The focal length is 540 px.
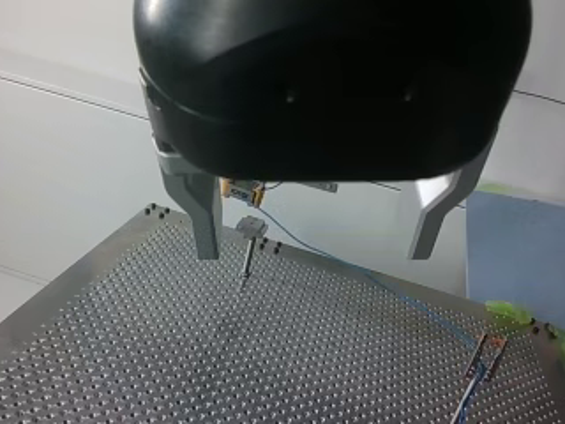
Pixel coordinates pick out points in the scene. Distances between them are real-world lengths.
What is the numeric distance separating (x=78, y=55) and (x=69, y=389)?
145.9 centimetres

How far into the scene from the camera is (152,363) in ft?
2.278

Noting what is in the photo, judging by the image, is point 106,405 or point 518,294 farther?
point 518,294

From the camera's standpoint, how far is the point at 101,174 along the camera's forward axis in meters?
1.659

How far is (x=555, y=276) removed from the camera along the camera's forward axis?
3.913 ft

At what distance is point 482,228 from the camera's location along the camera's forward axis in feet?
4.323

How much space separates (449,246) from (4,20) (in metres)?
1.620

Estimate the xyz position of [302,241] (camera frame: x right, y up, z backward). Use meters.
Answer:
(0.060, -0.086, -1.585)

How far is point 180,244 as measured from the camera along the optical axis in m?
0.996

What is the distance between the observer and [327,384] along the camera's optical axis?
737mm

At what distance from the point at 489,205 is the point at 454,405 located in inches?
29.96

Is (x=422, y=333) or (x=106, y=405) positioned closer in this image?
(x=106, y=405)

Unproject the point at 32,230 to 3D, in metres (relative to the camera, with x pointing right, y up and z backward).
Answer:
(-0.845, -0.063, -1.803)

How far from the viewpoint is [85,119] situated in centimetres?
160.3

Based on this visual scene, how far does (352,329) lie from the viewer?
2.850ft

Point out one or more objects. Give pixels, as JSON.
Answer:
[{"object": "clip post", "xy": [488, 352]}, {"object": "cable", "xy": [366, 272]}]

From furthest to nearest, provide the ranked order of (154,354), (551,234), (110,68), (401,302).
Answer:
1. (110,68)
2. (551,234)
3. (401,302)
4. (154,354)

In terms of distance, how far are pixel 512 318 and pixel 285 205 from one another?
0.727 m
